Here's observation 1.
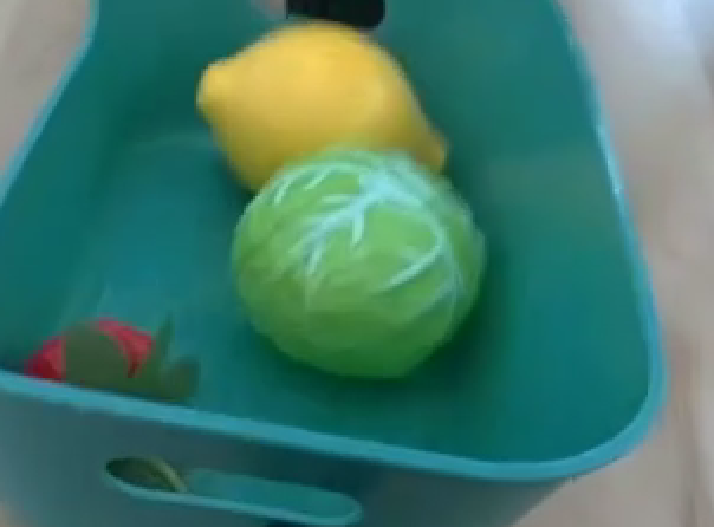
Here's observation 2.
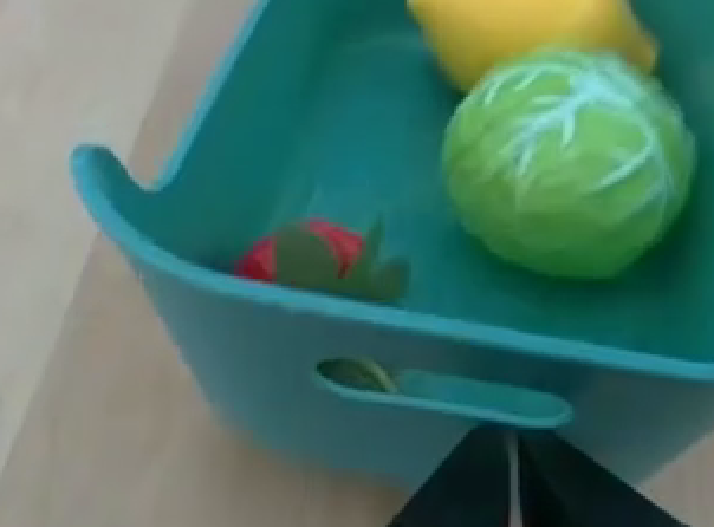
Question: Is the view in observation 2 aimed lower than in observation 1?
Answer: Yes

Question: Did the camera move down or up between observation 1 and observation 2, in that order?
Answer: Down

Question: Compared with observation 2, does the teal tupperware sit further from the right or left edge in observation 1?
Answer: Right

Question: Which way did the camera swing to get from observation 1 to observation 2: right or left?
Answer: Left

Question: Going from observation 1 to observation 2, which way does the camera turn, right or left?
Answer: Left

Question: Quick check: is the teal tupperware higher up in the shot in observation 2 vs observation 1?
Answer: Yes

